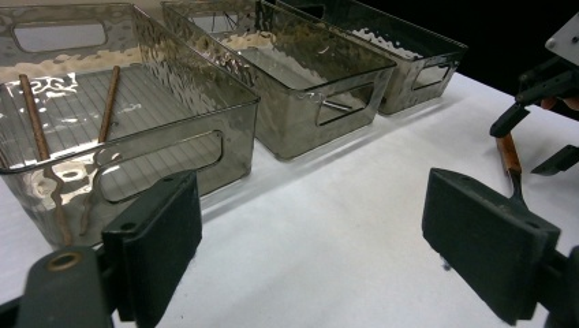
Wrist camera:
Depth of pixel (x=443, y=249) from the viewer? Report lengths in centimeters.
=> around 8.7 cm
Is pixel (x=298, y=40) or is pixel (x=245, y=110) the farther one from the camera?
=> pixel (x=298, y=40)
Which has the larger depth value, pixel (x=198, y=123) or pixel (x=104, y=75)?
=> pixel (x=104, y=75)
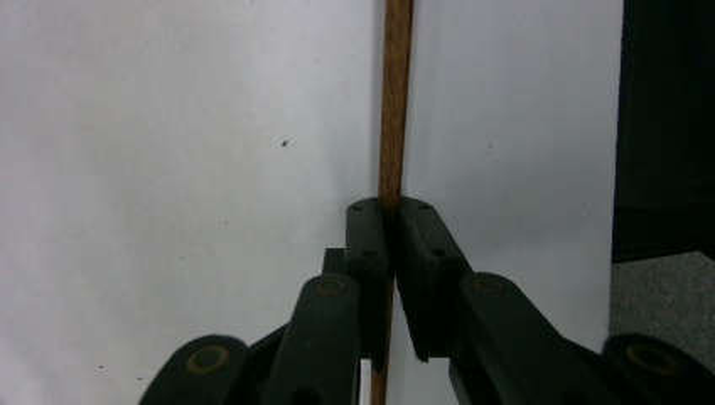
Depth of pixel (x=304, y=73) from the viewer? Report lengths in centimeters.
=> around 9.5 cm
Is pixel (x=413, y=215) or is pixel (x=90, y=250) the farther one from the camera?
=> pixel (x=90, y=250)
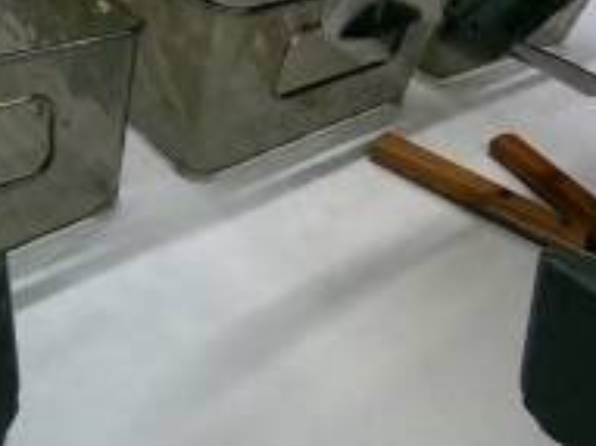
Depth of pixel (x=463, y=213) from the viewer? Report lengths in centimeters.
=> around 31.0 cm
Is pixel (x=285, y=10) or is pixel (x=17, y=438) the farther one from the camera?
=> pixel (x=285, y=10)
